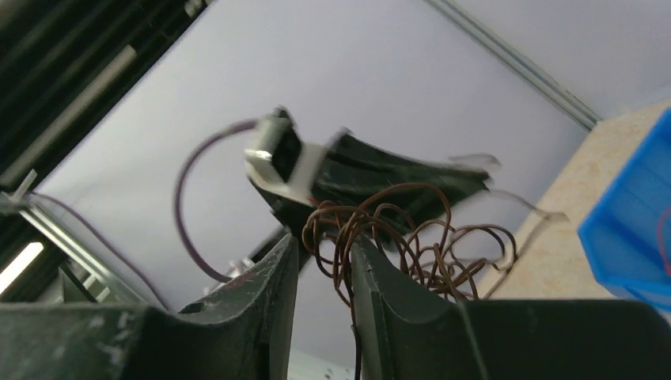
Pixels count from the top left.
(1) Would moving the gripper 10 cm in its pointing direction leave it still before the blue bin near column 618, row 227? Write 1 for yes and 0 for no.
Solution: 1
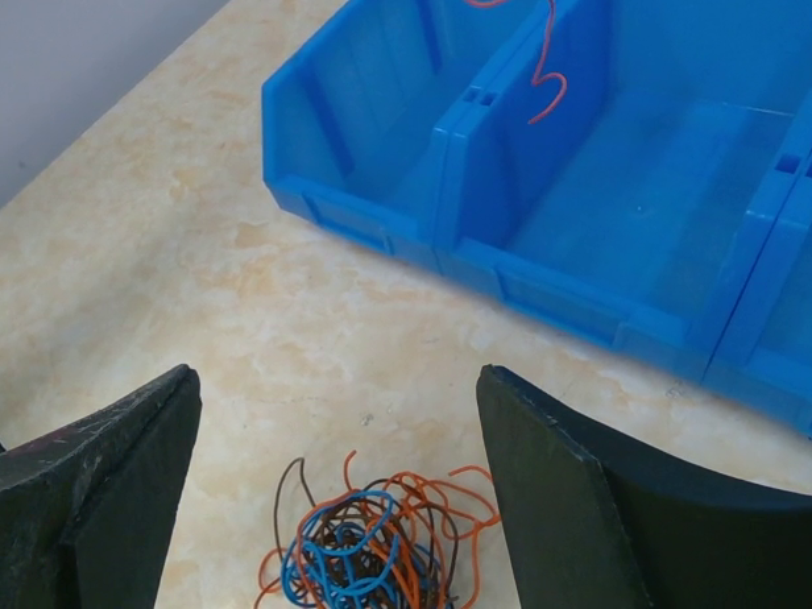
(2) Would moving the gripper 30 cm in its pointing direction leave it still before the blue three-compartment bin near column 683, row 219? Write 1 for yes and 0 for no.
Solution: 0
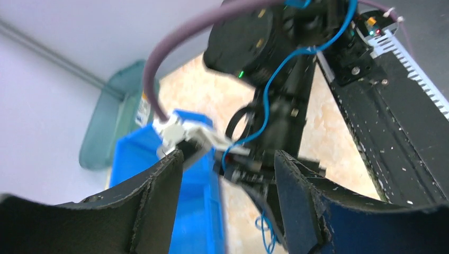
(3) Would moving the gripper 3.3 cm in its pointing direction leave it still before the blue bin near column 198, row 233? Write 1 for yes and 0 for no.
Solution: 1
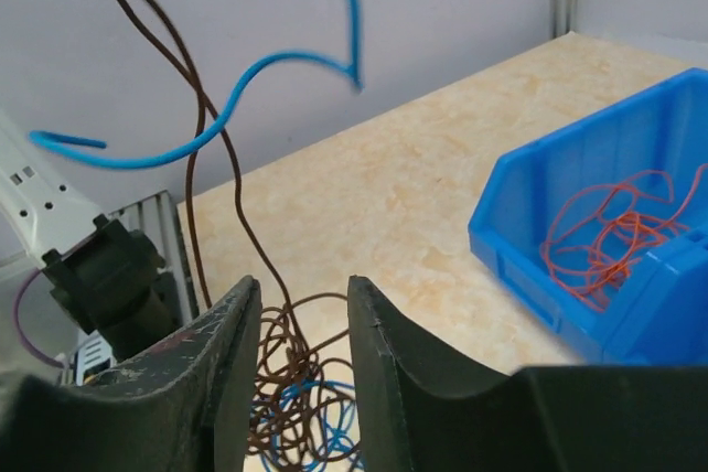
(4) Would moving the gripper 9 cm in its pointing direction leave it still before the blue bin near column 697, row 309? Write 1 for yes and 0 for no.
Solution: 0
